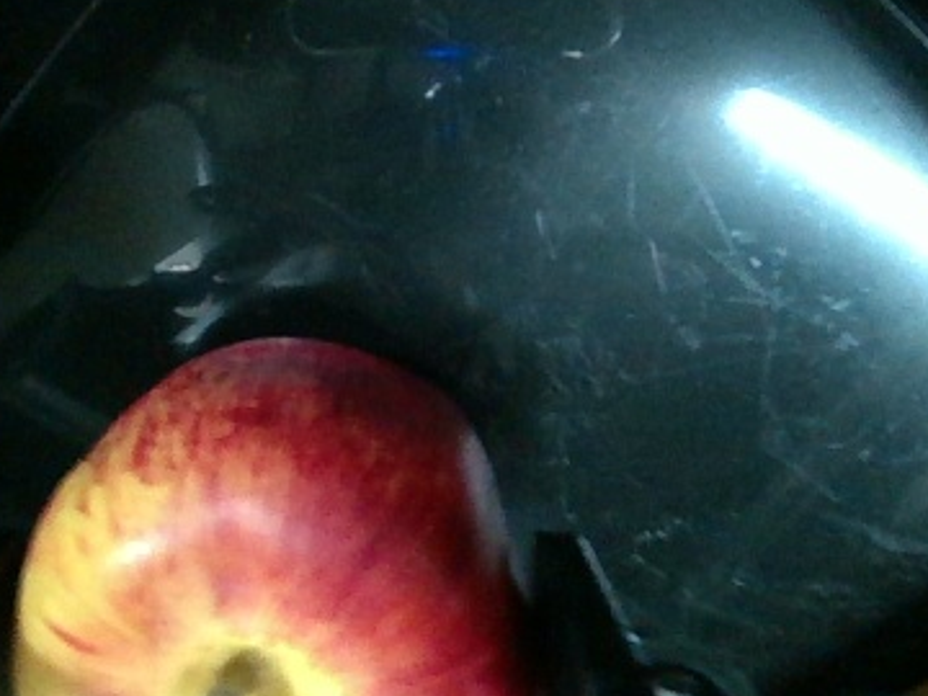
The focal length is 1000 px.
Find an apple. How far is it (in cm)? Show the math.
Position in the image: (266, 638)
Edges: (21, 585), (514, 585)
Size in the image = 514 - 21 = 493 px
Real size ≈ 6.3 cm
Depth = focal length × real size / size in the image = 1000 × 6.3 / 493 = 12.8 cm
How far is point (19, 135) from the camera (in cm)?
17.8
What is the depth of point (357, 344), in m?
0.178
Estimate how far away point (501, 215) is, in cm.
17.0
